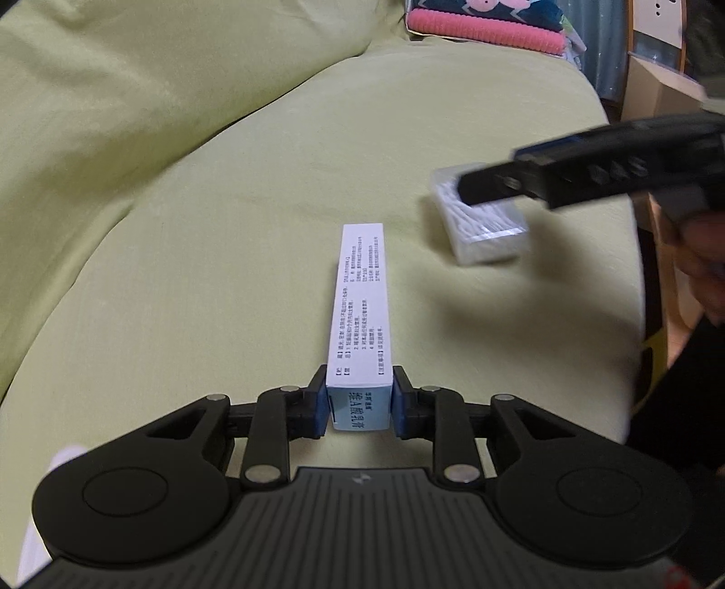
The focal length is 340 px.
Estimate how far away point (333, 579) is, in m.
0.036
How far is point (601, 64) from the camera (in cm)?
114.7
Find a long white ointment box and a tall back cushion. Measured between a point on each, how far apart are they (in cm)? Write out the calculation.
Long white ointment box: at (360, 308), depth ≈ 15.2 cm
Tall back cushion: at (135, 91), depth ≈ 32.6 cm
Difference in the image plane ≈ 42.3 cm
Depth difference = 32.6 - 15.2 = 17.4 cm
Distance = sqrt(difference in the image plane^2 + depth difference^2) = sqrt(42.3^2 + 17.4^2) = 45.7 cm
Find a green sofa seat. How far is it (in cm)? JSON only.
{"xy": [226, 271], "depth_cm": 26.5}
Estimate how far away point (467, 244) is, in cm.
22.8
